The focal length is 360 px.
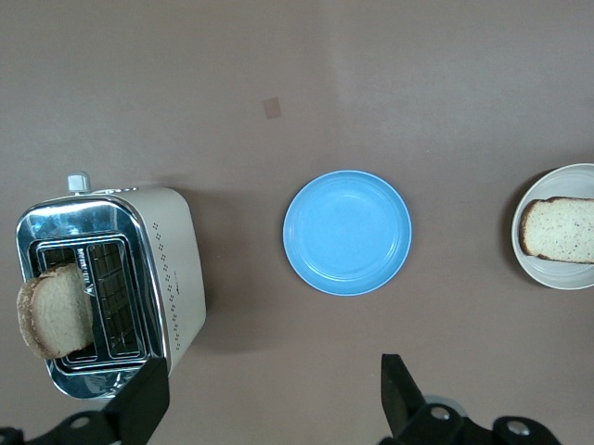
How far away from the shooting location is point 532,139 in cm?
55.2

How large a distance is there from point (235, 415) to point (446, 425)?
632 mm

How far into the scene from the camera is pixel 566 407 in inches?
24.58

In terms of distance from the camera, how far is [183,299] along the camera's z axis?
48.5 centimetres

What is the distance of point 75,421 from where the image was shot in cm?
10.2

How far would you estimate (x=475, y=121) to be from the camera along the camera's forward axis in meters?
0.550

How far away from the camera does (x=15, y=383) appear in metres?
0.636

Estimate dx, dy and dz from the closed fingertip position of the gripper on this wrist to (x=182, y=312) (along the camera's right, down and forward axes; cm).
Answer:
(-14.6, 5.3, 31.3)

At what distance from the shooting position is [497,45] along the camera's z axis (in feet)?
1.745

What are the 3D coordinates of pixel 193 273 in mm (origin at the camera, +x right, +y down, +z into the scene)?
(-159, 70, 537)

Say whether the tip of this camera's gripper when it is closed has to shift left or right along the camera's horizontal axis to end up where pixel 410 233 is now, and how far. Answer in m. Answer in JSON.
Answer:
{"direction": "right", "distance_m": 0.182}

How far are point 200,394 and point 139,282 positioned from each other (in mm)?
324

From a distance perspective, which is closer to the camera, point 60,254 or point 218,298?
point 60,254

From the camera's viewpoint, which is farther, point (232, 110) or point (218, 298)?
point (218, 298)

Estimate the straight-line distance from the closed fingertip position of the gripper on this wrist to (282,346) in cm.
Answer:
47.4

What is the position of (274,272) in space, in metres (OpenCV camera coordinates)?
(-0.042, 0.075, 0.594)

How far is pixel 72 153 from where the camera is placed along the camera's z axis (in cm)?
56.8

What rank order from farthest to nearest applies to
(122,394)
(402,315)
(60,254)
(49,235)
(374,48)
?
(402,315)
(374,48)
(60,254)
(49,235)
(122,394)

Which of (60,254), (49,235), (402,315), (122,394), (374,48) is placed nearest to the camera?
(122,394)

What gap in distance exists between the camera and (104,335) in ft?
1.383

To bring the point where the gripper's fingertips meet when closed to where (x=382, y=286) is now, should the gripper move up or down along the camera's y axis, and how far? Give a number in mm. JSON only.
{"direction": "down", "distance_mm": 38}

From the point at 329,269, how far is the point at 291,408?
0.875 feet

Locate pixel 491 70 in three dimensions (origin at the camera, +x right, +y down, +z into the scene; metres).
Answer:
(0.289, -0.235, 0.538)

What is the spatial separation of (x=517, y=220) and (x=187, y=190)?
1.714 ft

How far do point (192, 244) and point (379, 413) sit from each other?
438 mm

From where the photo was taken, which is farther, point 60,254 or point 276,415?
point 276,415

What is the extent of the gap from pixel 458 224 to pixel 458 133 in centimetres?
14.3
